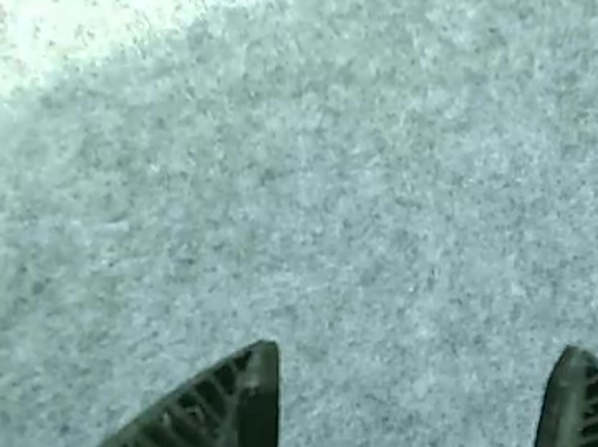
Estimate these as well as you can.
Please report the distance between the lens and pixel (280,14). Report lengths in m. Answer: 0.163 meters
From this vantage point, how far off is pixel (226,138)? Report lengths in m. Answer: 0.154 meters
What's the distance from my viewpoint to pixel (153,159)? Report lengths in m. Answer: 0.151 meters
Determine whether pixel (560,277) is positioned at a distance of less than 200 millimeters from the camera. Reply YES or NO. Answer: YES
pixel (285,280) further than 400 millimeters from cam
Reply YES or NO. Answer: NO
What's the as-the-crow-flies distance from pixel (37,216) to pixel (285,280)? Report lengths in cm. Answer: 4.9 centimeters
